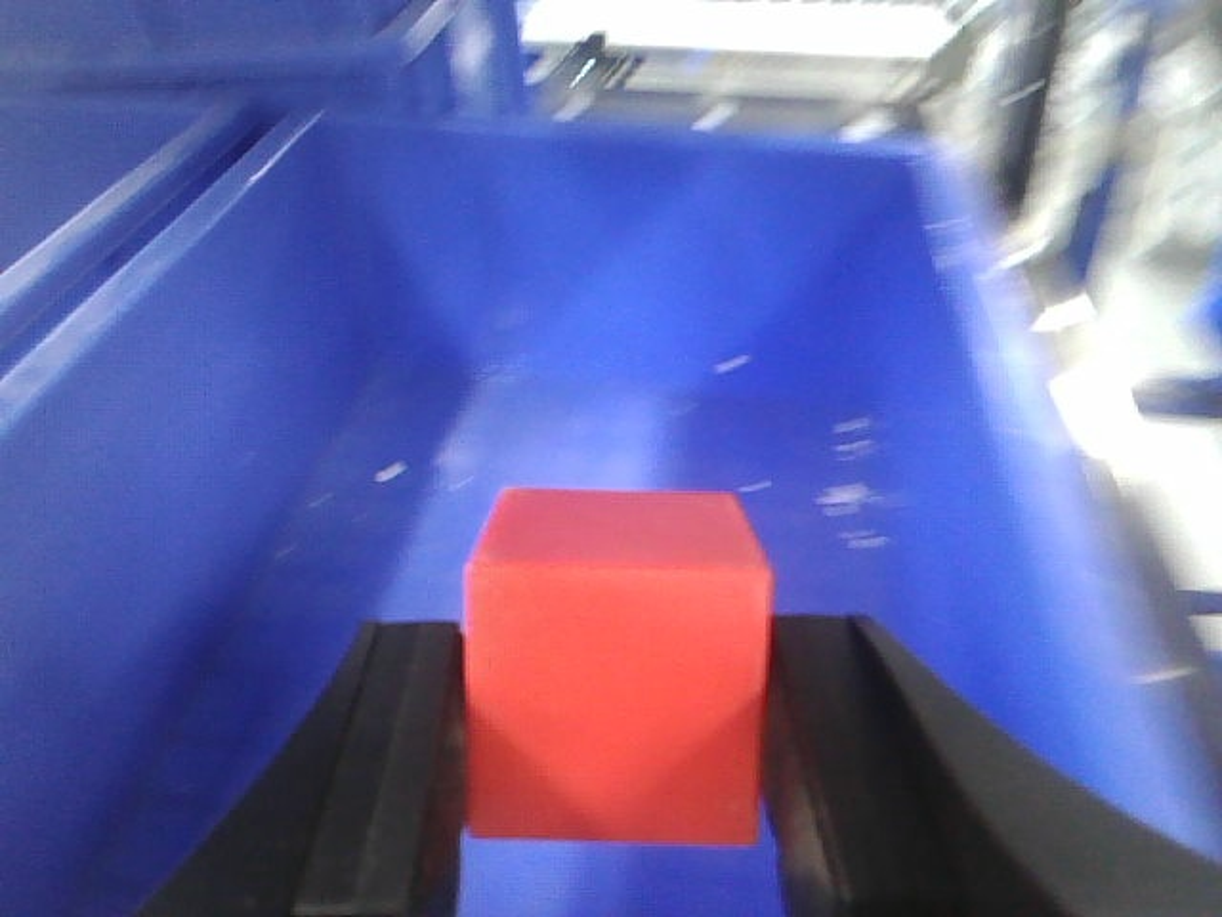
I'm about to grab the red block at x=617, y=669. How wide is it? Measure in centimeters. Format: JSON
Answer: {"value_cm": 3.4}
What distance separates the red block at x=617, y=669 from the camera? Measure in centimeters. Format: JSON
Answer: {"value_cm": 10.7}
